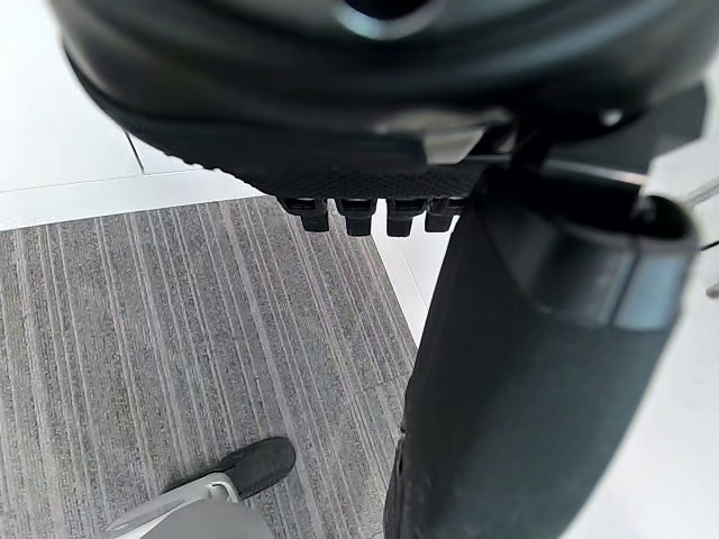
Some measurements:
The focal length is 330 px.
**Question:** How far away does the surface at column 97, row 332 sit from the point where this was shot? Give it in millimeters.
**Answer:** 524mm

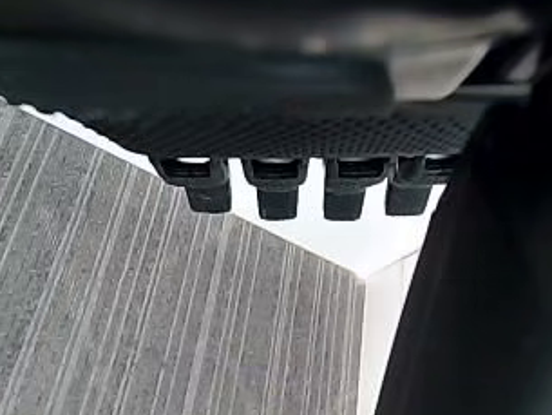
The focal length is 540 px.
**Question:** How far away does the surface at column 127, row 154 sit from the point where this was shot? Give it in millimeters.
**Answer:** 803mm

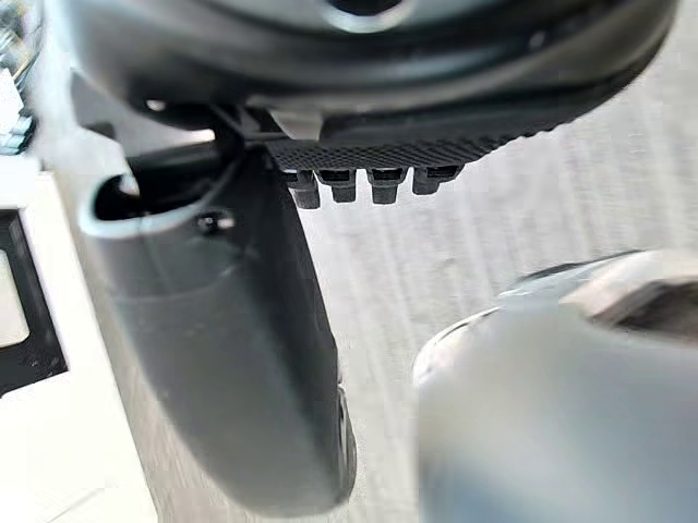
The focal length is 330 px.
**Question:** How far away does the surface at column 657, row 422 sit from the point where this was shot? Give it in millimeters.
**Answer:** 141mm

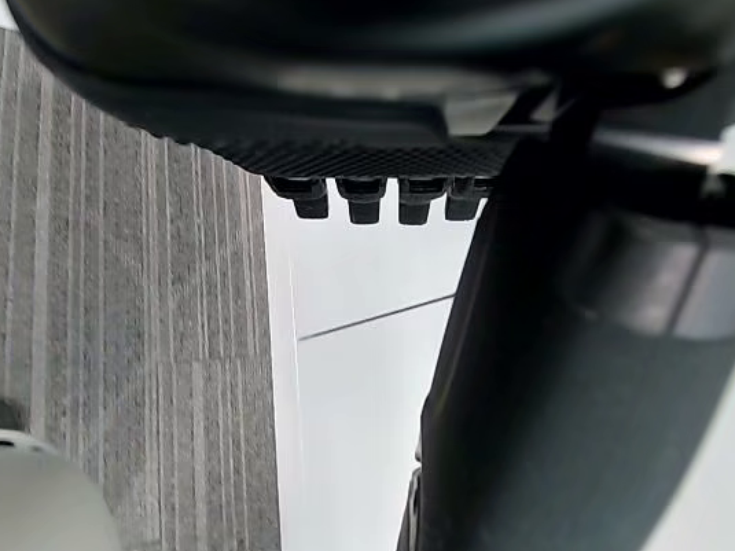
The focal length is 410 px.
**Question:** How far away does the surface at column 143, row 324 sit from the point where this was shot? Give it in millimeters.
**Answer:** 559mm

